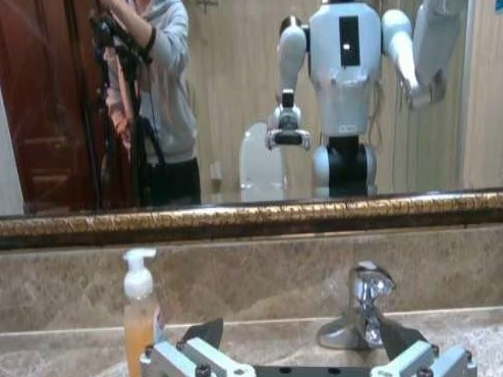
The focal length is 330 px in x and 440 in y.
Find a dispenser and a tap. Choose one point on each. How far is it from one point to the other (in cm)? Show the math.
Dispenser: at (141, 313), depth: about 41.8 cm
Tap: at (362, 309), depth: about 42.6 cm
Difference across the image: about 28.3 cm
Depth difference = 42.6 - 41.8 = 0.8 cm
Total distance = sqrt(difference across the image^2 + depth difference^2) = sqrt(28.3^2 + 0.8^2) = 28.3 cm
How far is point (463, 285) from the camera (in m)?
0.51
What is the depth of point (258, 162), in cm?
137.3
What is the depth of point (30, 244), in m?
0.49
